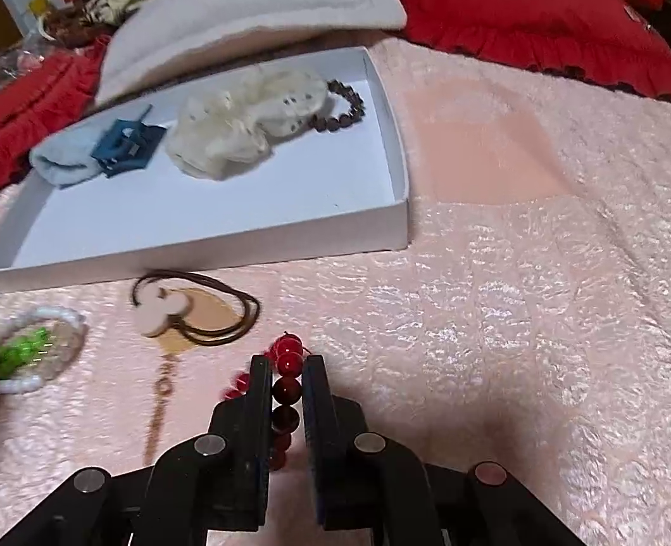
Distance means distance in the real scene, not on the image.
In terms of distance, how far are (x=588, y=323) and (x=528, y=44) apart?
0.293 m

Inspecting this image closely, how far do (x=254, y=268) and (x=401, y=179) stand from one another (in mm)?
94

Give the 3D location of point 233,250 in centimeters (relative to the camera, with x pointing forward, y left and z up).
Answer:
(20.3, 5.4, 1.2)

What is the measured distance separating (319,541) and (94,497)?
0.105m

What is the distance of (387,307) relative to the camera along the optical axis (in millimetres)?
188

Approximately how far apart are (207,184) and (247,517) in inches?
9.66

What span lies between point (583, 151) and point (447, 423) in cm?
21.4

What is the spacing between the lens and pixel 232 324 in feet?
0.640

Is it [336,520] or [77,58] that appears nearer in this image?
[336,520]

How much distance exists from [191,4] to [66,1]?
92.3cm

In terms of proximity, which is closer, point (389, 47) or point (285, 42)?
point (389, 47)

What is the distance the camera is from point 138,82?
37.9 cm

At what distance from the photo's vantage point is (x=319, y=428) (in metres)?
0.085

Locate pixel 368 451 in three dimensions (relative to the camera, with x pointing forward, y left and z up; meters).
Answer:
(0.077, -0.008, -0.038)

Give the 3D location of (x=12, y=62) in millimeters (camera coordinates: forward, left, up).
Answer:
(658, 838, 577)

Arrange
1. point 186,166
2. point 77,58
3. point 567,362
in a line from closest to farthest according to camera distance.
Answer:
1. point 567,362
2. point 186,166
3. point 77,58

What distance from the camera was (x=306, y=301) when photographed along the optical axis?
0.647 ft

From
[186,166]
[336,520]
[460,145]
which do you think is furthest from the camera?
[186,166]

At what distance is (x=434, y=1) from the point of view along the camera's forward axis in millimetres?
353

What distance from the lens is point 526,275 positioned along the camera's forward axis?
184 millimetres

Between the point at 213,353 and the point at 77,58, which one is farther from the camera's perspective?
the point at 77,58

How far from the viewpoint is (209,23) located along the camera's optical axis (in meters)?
0.347

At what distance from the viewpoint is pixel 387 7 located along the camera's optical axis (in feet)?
1.080
